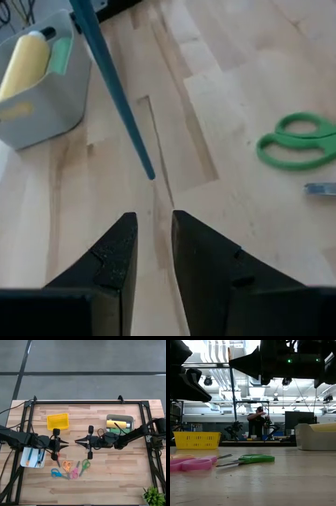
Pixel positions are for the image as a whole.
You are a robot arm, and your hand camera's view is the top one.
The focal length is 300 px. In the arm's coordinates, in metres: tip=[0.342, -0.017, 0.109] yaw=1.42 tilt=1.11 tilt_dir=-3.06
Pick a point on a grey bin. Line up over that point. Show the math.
Grey bin: at (35, 106)
Going straight down, the gripper lands at: (225, 314)
Error right in the picture ≈ -0.162 m
Error up in the picture ≈ 0.236 m
Picture right, in the arm's axes = (cos(yaw), sin(yaw)) = (cos(1.42), sin(1.42)) = (0.150, 0.989)
Picture up, in the arm's axes = (-sin(yaw), cos(yaw)) = (-0.989, 0.150)
Move = error right × picture right + error up × picture up = -0.162 × (0.150, 0.989) + 0.236 × (-0.989, 0.150) = (-0.258, -0.125) m
Target = tip + move = (0.342, -0.017) + (-0.258, -0.125) = (0.084, -0.142) m
Distance to move = √((-0.258)² + (-0.125)²) = 0.287 m
Lined up to begin with (within 0.02 m)? 0.287 ≥ 0.02, so no
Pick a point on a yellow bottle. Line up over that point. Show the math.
Yellow bottle: at (24, 64)
Going straight down, the gripper lands at: (225, 314)
Error right in the picture ≈ -0.183 m
Error up in the picture ≈ 0.314 m
Picture right, in the arm's axes = (cos(yaw), sin(yaw)) = (cos(1.42), sin(1.42)) = (0.150, 0.989)
Picture up, in the arm's axes = (-sin(yaw), cos(yaw)) = (-0.989, 0.150)
Move = error right × picture right + error up × picture up = -0.183 × (0.150, 0.989) + 0.314 × (-0.989, 0.150) = (-0.338, -0.134) m
Target = tip + move = (0.342, -0.017) + (-0.338, -0.134) = (0.004, -0.151) m
Distance to move = √((-0.338)² + (-0.134)²) = 0.364 m
Lined up to begin with (within 0.02 m)? 0.364 ≥ 0.02, so no
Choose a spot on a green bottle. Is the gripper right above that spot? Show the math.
Green bottle: at (60, 54)
Going straight down, the gripper lands at: (225, 314)
Error right in the picture ≈ -0.148 m
Error up in the picture ≈ 0.355 m
Picture right, in the arm's axes = (cos(yaw), sin(yaw)) = (cos(1.42), sin(1.42)) = (0.150, 0.989)
Picture up, in the arm's axes = (-sin(yaw), cos(yaw)) = (-0.989, 0.150)
Move = error right × picture right + error up × picture up = -0.148 × (0.150, 0.989) + 0.355 × (-0.989, 0.150) = (-0.373, -0.093) m
Target = tip + move = (0.342, -0.017) + (-0.373, -0.093) = (-0.031, -0.110) m
Distance to move = √((-0.373)² + (-0.093)²) = 0.384 m
Lined up (within 0.02 m)? 0.384 ≥ 0.02, so no
